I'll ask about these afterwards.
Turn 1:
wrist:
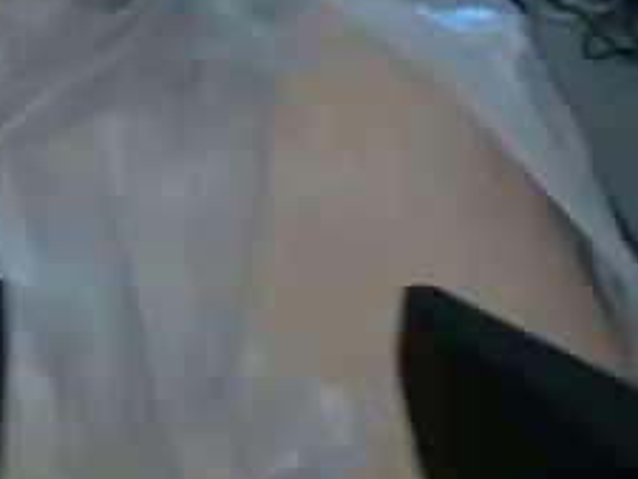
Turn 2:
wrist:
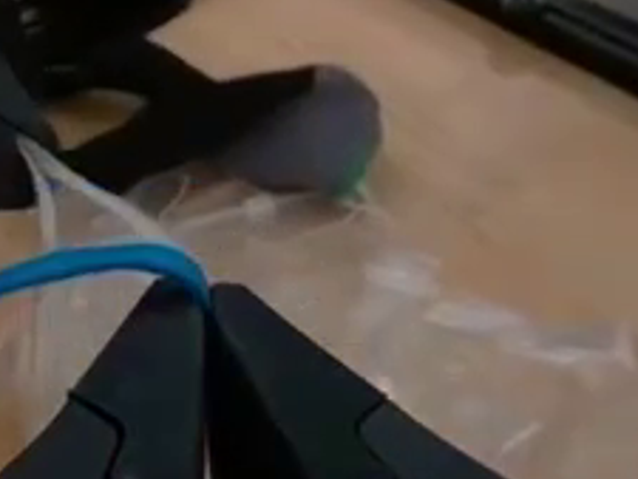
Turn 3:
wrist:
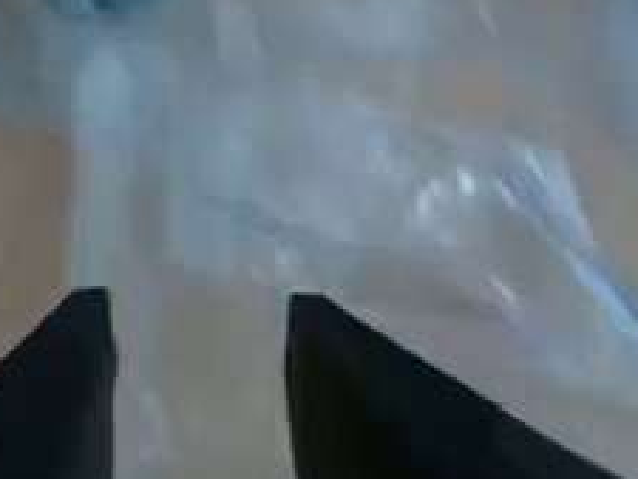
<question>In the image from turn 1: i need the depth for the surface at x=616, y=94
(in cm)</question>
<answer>202.3cm.</answer>
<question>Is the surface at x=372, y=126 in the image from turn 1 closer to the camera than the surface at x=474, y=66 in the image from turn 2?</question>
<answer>Yes.</answer>
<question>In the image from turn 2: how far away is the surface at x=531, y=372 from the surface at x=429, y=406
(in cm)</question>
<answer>4.5cm.</answer>
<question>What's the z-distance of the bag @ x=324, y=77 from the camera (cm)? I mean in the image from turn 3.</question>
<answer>26.1cm.</answer>
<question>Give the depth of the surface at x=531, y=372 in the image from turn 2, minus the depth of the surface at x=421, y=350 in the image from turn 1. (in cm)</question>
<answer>30.5cm.</answer>
